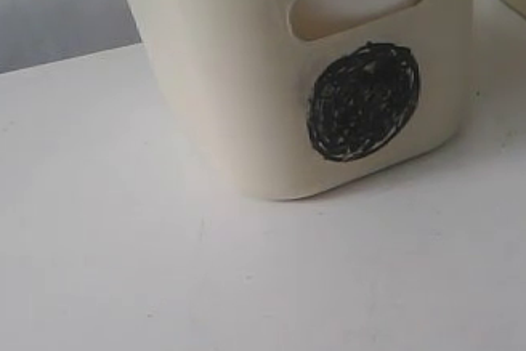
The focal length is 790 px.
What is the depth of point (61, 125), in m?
0.605
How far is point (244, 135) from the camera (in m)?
0.432
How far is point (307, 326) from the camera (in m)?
0.382
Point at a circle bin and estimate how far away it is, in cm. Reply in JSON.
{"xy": [305, 93], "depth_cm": 41.4}
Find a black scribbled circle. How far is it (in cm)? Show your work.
Position in the image: (364, 95)
Endpoints: (308, 131), (419, 72)
Span in the image = √((419 − 308)² + (131 − 72)²) = 126 px
True span ≈ 6.9 cm
Distance = focal length × true span ÷ span in the image = 790 × 6.9 ÷ 126 = 43.3 cm
